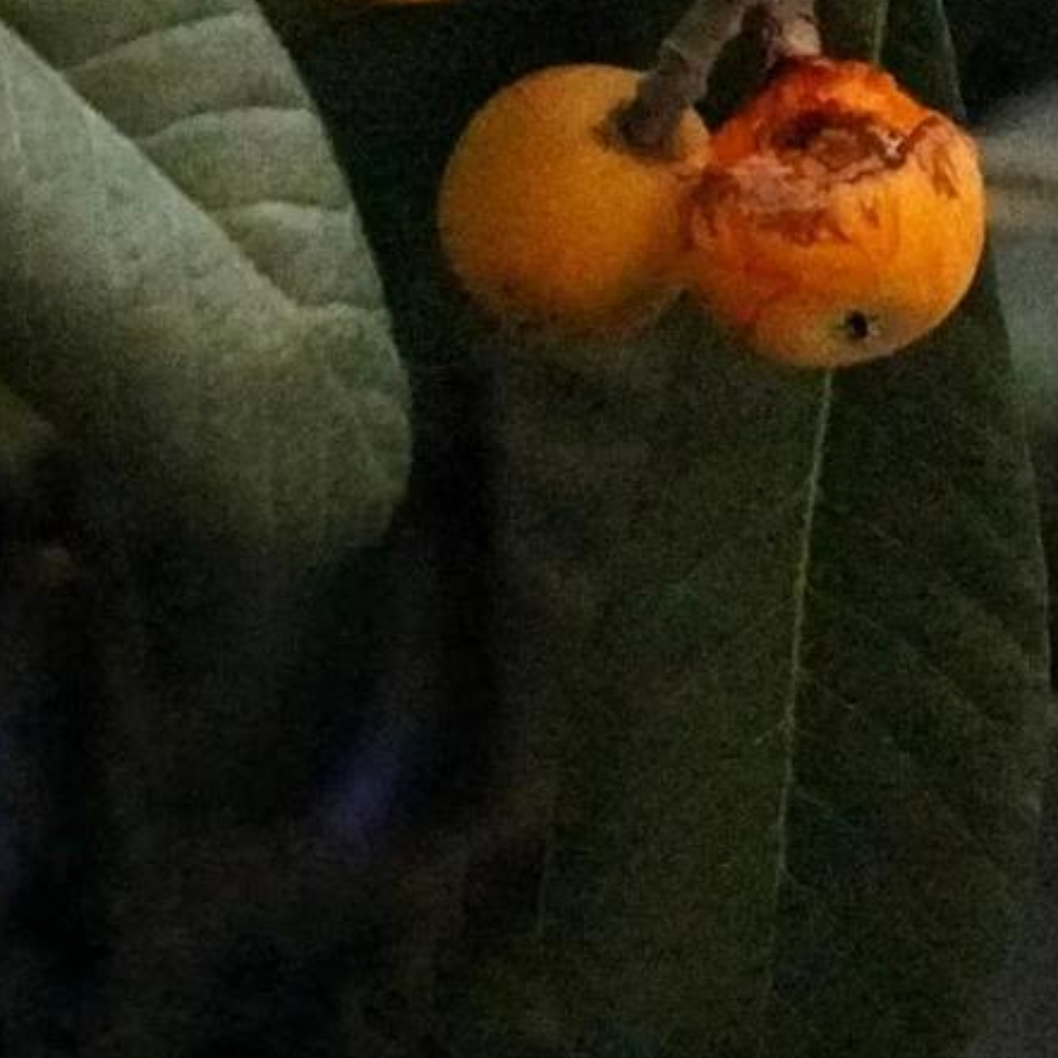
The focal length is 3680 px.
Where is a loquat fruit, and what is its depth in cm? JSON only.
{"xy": [834, 216], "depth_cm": 42.9}
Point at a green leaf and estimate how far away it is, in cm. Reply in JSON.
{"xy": [774, 695], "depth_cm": 52.4}
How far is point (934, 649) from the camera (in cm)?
51.9
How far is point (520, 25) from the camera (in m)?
0.531
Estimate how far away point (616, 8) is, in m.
0.538
